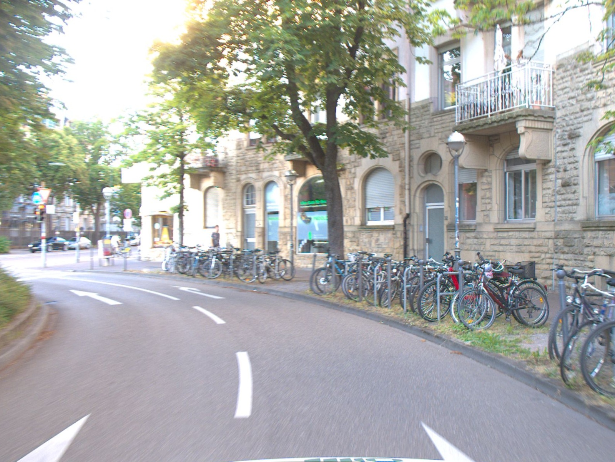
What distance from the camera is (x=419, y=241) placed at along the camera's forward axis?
20.7 meters

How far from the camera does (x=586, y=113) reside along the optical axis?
559 inches

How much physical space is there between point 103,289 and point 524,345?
14306 millimetres

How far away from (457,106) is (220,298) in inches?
334

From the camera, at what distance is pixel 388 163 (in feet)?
72.3

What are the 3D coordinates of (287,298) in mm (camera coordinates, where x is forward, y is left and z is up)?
(16996, 553, -1745)

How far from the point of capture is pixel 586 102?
46.5 feet

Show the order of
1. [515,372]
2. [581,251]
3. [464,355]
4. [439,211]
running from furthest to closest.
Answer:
[439,211]
[581,251]
[464,355]
[515,372]

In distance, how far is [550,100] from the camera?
1562 cm

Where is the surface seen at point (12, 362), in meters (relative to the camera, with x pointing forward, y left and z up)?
(8.18, 3.85, -1.63)

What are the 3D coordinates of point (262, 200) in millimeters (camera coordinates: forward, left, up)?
(28523, 2058, 1361)

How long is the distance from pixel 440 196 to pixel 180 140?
12612 millimetres

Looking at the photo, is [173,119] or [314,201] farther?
[314,201]

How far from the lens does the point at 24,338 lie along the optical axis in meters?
9.33

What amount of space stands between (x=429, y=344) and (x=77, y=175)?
66.9 meters

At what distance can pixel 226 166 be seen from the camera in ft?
99.4

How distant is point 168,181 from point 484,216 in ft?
53.3

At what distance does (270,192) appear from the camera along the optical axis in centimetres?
2837

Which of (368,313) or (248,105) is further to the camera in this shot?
(248,105)

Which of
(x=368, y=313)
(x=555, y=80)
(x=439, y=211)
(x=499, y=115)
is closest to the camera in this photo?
(x=368, y=313)

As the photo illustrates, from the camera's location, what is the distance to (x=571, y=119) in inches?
579

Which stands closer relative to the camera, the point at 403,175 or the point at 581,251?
the point at 581,251

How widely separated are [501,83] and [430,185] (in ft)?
13.2
